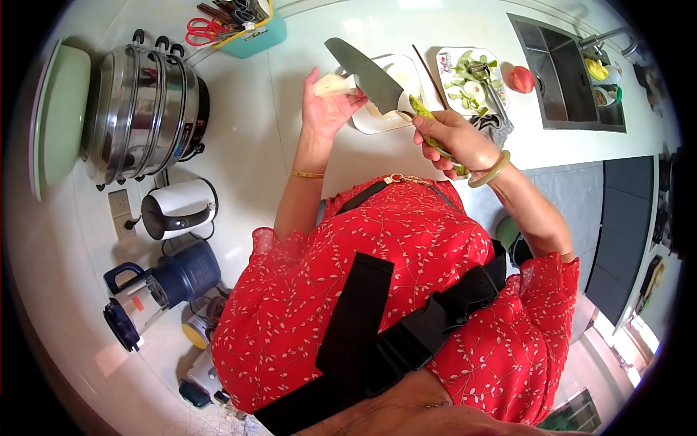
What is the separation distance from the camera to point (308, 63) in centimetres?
54.0

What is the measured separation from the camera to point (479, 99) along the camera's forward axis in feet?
1.491

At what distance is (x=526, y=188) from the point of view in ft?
0.656

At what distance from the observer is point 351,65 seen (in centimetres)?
27.7

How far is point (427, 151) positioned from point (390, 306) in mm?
184

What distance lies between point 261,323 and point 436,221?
0.190m

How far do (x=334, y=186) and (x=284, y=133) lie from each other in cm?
20.6

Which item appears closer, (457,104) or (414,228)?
(414,228)

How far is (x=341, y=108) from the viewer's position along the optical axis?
0.354m

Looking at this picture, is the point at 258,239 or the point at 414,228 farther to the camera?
the point at 258,239

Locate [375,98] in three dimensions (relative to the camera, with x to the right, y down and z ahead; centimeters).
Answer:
(3.8, -14.3, 27.5)

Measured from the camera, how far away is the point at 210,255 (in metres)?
0.666

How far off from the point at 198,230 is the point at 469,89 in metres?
0.943

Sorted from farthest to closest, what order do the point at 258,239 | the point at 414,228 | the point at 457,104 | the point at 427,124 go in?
the point at 457,104
the point at 258,239
the point at 427,124
the point at 414,228

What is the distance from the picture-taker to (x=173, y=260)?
57.1 centimetres

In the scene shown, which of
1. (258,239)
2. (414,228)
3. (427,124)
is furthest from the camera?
(258,239)

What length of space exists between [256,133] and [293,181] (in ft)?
1.057

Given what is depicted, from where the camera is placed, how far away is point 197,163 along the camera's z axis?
644mm

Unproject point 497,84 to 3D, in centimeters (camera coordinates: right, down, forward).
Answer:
(40.2, -32.2, 43.3)

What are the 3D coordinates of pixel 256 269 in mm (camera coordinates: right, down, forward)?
(-110, 79, 250)

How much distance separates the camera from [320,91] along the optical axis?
30.3 centimetres

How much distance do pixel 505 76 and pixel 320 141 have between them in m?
0.568
